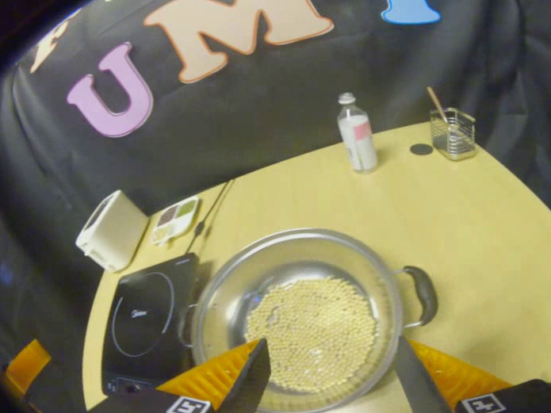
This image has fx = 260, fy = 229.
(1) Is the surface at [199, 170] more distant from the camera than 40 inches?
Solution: no
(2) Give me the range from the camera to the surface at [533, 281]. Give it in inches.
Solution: That's 7.7 inches.
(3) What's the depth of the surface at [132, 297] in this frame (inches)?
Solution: Approximately 17.8 inches.
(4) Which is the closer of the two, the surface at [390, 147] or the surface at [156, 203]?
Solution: The nearer one is the surface at [390, 147].
